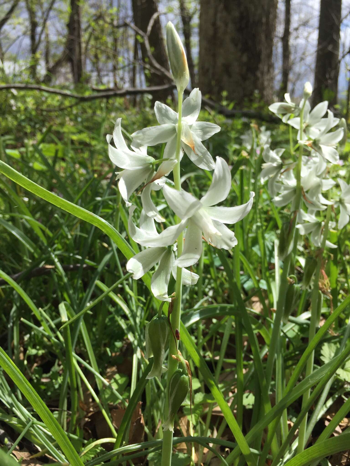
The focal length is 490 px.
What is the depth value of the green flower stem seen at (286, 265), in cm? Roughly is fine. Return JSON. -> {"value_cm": 32}
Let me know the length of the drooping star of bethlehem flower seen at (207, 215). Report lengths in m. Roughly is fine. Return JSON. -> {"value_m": 0.05}
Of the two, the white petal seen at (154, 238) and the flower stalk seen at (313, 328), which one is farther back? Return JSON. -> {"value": "flower stalk"}
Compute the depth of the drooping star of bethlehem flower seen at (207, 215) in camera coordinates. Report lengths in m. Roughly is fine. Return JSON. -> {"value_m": 0.22}
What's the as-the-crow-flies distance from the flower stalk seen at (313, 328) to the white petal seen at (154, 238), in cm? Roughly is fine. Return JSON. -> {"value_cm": 17}
